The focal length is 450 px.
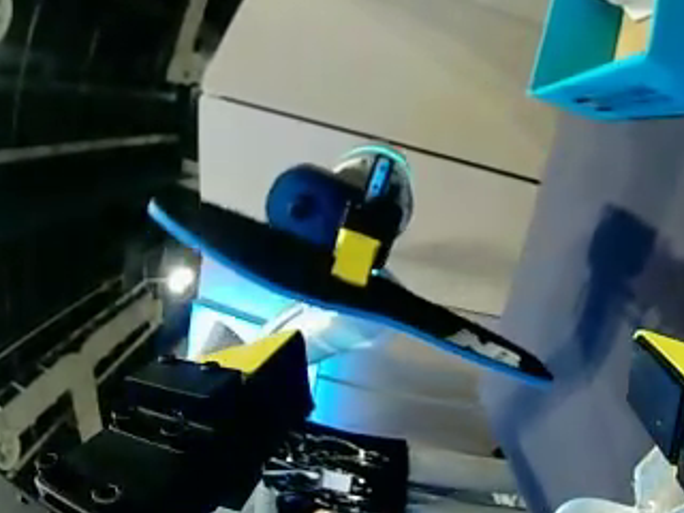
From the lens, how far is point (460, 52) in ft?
5.38

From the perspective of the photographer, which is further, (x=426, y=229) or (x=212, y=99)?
(x=426, y=229)

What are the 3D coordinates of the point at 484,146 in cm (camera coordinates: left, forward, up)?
(-53.7, 161.2, 41.8)

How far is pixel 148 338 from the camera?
19.313 ft

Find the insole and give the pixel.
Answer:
(330, 285)

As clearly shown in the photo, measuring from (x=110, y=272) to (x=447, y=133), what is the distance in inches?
182.34

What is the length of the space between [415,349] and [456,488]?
0.74 meters

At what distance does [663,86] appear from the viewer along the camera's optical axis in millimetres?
338

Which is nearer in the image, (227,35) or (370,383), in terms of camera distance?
(227,35)

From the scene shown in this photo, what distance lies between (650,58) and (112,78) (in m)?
4.76

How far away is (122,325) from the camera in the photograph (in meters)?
5.32

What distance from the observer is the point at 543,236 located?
2.708ft

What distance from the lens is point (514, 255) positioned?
70.79 inches

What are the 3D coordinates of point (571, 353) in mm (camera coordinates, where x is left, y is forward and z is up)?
(-336, 611, -161)

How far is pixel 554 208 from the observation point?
79.0cm

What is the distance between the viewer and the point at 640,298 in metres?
0.46

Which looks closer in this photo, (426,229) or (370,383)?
(426,229)

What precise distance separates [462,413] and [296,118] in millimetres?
1656
